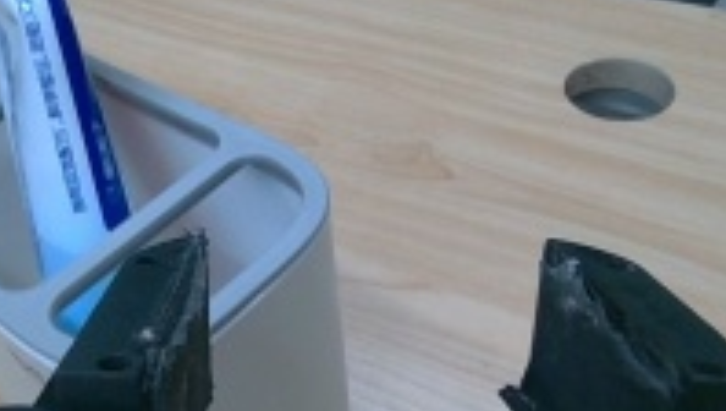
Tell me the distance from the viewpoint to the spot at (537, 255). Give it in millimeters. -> Its depth is about 317 mm.
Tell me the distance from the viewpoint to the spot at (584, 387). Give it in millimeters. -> Its depth is about 93 mm.
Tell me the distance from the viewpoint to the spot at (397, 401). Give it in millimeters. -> Its depth is about 271 mm.
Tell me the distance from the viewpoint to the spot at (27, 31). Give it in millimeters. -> Its depth is about 186 mm.
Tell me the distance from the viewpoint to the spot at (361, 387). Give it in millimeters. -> Its depth is about 277 mm.
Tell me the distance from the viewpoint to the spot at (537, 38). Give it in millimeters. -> Its depth is about 426 mm.
